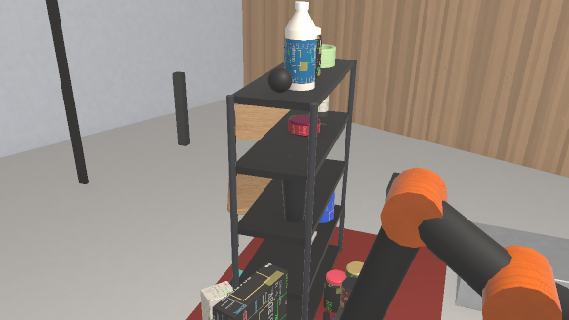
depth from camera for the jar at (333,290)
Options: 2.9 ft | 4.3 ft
4.3 ft
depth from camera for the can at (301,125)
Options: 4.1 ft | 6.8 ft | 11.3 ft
4.1 ft
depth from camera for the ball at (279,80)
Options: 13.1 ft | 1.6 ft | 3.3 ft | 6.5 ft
3.3 ft
